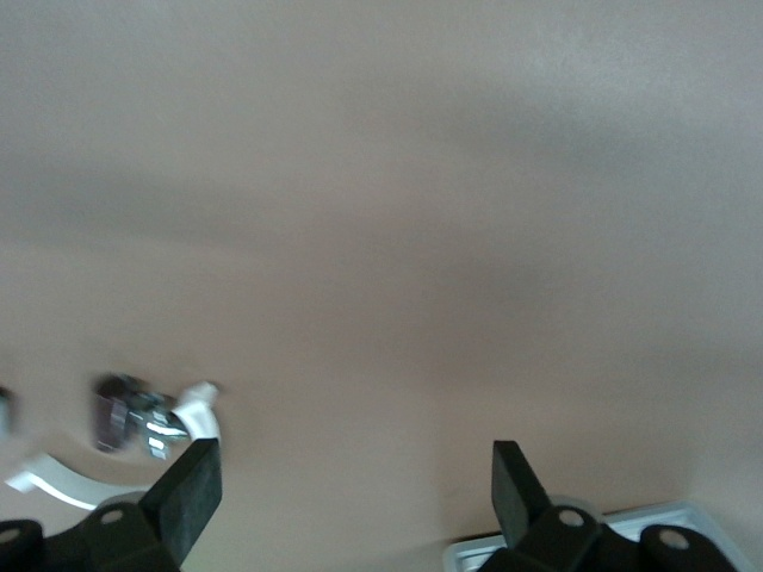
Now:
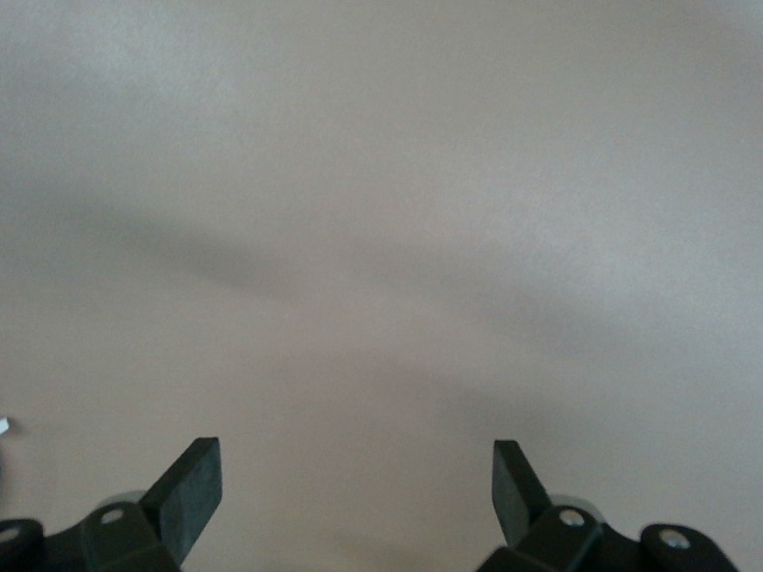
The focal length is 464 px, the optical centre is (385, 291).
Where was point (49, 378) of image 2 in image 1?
[235, 346]
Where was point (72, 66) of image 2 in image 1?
[194, 51]
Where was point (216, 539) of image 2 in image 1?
[395, 448]
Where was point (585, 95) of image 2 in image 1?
out of view
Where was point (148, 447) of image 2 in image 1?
[328, 387]
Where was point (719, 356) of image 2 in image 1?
out of view
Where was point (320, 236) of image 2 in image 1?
[460, 172]
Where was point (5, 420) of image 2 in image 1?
[209, 385]
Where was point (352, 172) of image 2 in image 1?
[487, 99]
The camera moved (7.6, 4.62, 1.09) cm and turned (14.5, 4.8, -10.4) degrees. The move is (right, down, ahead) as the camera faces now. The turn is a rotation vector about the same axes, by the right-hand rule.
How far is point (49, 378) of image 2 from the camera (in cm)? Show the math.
Match in image 1: (235, 346)
Lens distortion: small
Without the rotation = (235, 346) rotated by (-14.5, -4.8, 10.4) degrees = (161, 440)
Shift in x = 161 - 49 = 112 px
Pixels from centre = 161 - 385 = -224 px
Depth = (focal length × move right - pixels from centre × move ahead) / shift = (464 × 7.6 - (-224) × 1.09) / 112 = (3526.4 - (-244.16)) / 112 = 3770.56 / 112 = 33.7 cm
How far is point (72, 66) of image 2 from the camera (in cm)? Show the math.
Match in image 1: (194, 51)
Lens distortion: small
Without the rotation = (194, 51) rotated by (-14.5, -4.8, 10.4) degrees = (203, 149)
Shift in x = 203 - 72 = 131 px
Pixels from centre = 203 - 385 = -182 px
Depth = (focal length × move right - pixels from centre × move ahead) / shift = (464 × 7.6 - (-182) × 1.09) / 131 = (3526.4 - (-198.38)) / 131 = 3724.78 / 131 = 28.4 cm
